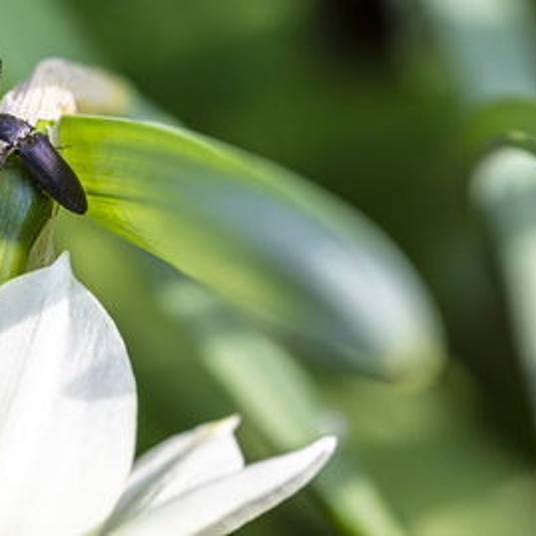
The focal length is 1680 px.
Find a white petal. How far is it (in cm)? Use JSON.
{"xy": [180, 467], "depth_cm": 15.9}
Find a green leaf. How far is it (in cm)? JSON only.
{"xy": [258, 240], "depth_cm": 16.5}
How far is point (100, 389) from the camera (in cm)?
14.5
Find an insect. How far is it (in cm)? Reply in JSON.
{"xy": [32, 152], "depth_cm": 15.7}
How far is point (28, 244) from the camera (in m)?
0.156
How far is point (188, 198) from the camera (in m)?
0.164
